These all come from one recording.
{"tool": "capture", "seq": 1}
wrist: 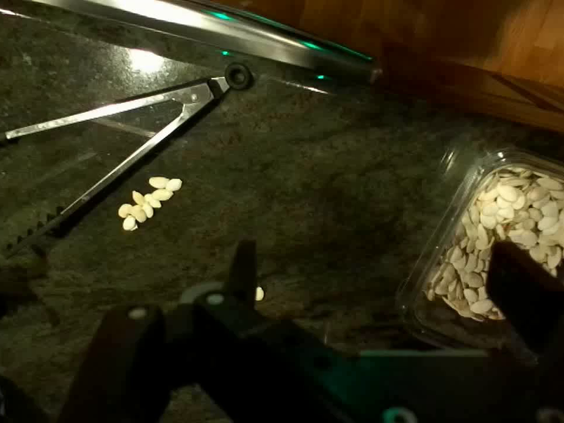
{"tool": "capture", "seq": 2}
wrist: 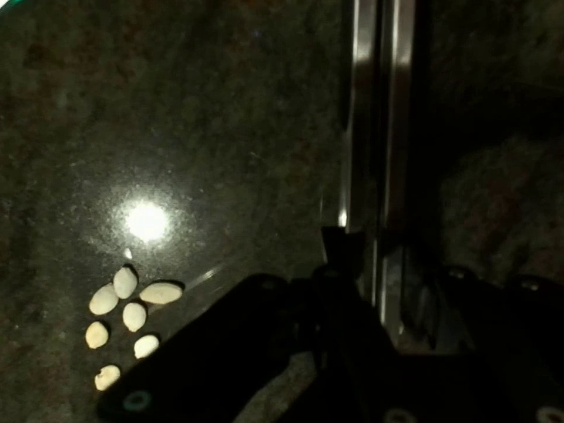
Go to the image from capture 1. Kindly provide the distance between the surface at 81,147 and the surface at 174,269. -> 16.3 cm
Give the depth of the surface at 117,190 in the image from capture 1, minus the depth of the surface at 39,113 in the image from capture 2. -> 25.9 cm
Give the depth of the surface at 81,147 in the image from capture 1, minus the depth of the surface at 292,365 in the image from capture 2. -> 19.7 cm
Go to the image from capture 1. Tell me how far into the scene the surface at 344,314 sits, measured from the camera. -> 46.6 cm
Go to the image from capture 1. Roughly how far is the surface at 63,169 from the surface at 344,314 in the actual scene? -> 34.1 cm
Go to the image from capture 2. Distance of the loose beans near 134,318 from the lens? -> 24.5 cm
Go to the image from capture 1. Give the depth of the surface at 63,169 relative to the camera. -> 46.9 cm
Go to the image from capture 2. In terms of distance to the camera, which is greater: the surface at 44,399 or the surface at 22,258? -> the surface at 44,399
